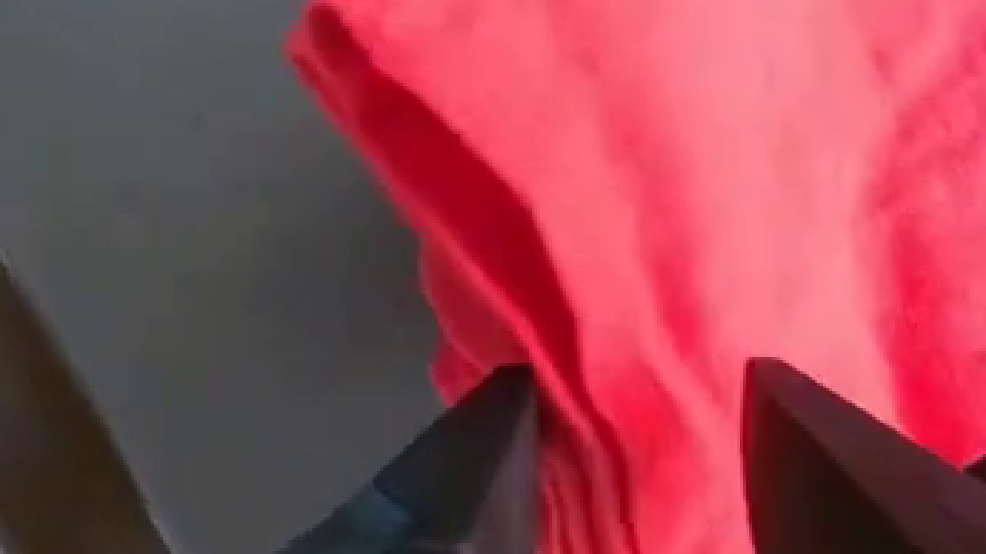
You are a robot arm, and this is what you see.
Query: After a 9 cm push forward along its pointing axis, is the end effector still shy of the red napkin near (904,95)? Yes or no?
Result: No
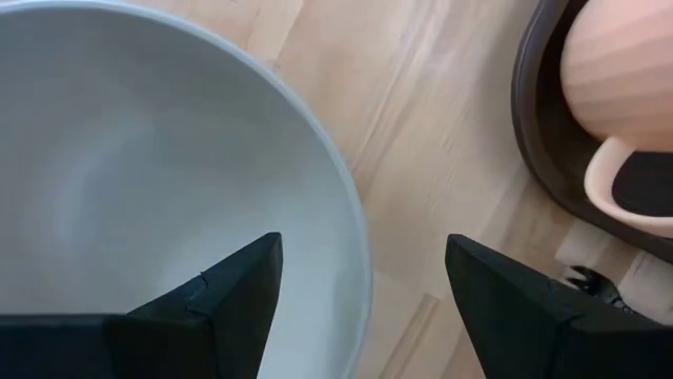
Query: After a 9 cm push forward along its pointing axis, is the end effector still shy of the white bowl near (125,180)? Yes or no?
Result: No
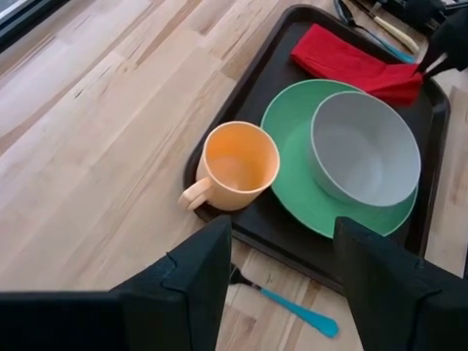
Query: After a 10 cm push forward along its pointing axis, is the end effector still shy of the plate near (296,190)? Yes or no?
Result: Yes
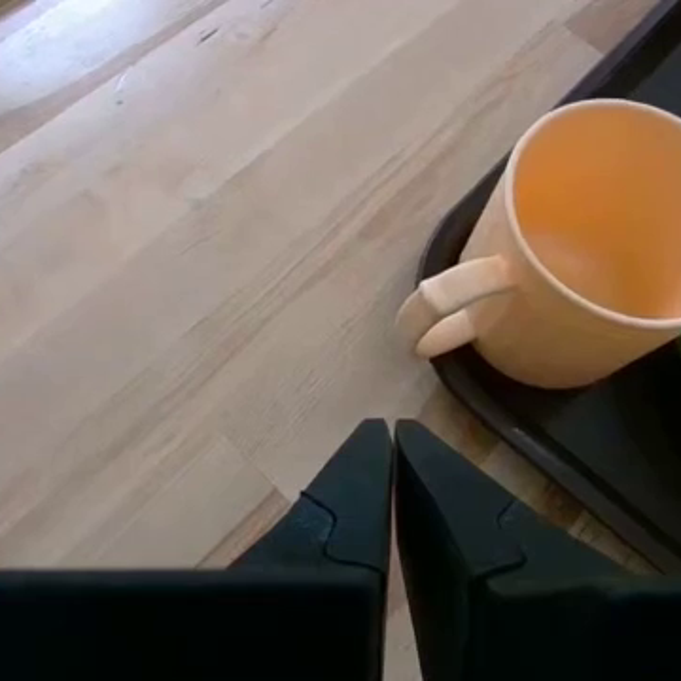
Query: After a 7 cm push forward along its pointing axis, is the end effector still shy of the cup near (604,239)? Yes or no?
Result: Yes
